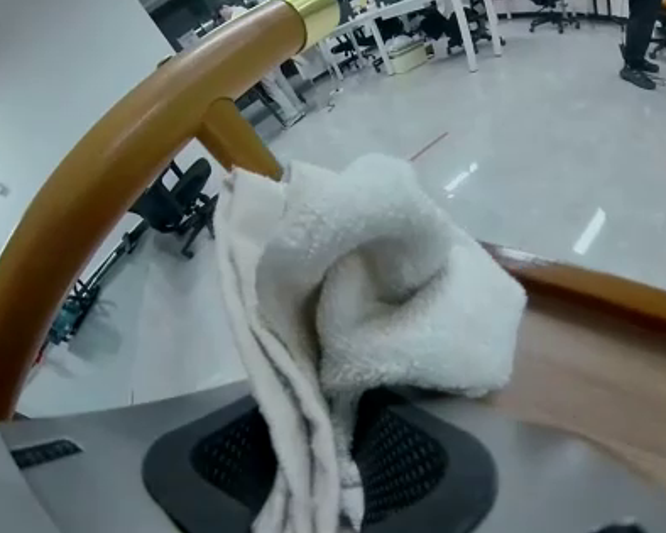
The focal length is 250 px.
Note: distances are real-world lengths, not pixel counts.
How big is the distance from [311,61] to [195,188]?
13.065 ft

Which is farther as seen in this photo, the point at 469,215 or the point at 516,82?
the point at 516,82

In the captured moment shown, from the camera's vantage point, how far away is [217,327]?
1206mm

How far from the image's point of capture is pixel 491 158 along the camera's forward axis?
1075mm

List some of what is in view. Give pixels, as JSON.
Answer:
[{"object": "cloth", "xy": [372, 288]}]

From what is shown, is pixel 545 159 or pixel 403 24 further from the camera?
pixel 403 24

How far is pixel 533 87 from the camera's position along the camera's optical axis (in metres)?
1.259

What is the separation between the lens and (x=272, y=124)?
130.02 inches

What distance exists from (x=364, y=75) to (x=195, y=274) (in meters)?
3.327

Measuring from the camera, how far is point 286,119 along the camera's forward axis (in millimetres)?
3006

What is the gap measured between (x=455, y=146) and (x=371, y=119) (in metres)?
0.970

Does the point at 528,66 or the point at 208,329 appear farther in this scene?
the point at 528,66

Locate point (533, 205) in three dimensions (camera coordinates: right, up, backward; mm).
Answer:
(783, 229, -829)

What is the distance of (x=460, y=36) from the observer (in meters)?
1.961

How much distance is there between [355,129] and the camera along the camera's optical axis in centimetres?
193.0

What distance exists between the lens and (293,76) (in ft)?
13.549

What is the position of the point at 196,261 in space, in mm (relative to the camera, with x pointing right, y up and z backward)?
(-990, 30, -1727)

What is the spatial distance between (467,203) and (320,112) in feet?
7.735
